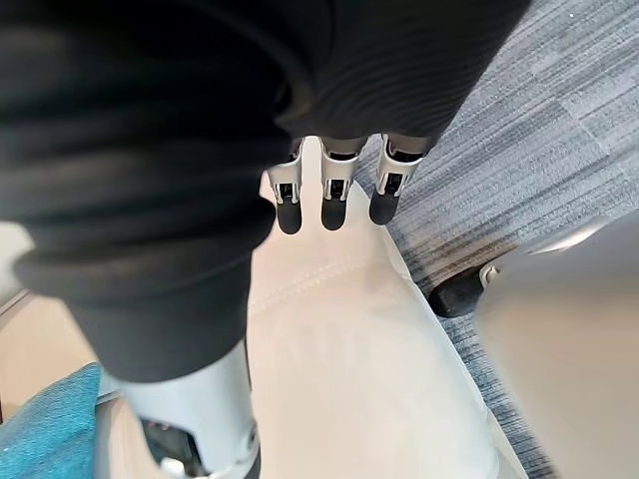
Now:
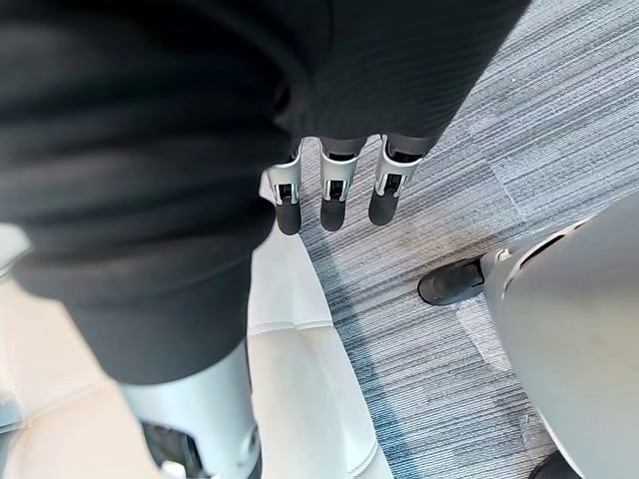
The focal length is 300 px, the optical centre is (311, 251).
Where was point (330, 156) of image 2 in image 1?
on the gripper
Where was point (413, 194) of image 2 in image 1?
[479, 143]
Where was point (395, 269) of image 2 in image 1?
[467, 225]
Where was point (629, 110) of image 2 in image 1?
out of view
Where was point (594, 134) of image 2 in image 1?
out of view
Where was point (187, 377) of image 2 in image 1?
on the gripper
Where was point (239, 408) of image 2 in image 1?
on the gripper
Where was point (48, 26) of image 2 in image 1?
on the gripper
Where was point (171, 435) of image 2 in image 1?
on the gripper
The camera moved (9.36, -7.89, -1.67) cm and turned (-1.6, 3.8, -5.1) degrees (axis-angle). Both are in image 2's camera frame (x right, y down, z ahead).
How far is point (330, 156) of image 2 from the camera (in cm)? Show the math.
Match in image 1: it moves with the camera, so can't triangulate
Estimated depth ≈ 13.8 cm
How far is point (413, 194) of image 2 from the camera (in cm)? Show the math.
Match in image 1: (479, 143)
Lens distortion: small
With the camera's turn undone = (479, 143) rotated by (1.6, -3.8, 5.1) degrees = (464, 152)
Shift in x = 464 - 413 = 51 px
Pixels from centre = 464 - 311 = 153 px
Depth = (focal length * move right - pixels from centre * move ahead) / shift = (300 * 9.36 - 153 * (-1.67)) / 51 = (2808 - (-255.51)) / 51 = 3063.51 / 51 = 60.1 cm
